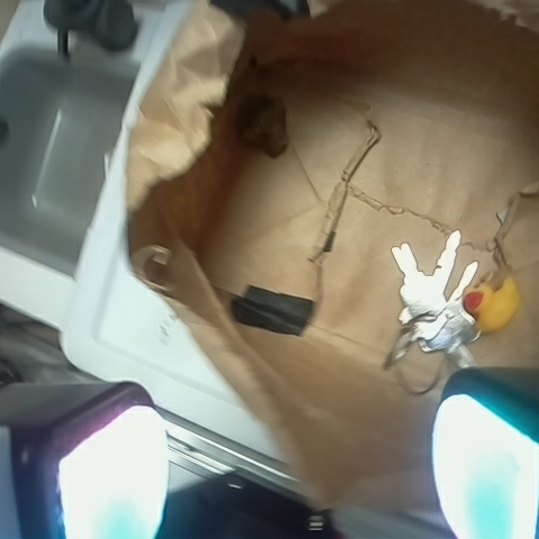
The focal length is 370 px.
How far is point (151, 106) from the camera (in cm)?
15.5
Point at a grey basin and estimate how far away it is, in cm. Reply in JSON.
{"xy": [29, 190], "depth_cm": 33.6}
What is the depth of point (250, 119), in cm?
22.6
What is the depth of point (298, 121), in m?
0.247
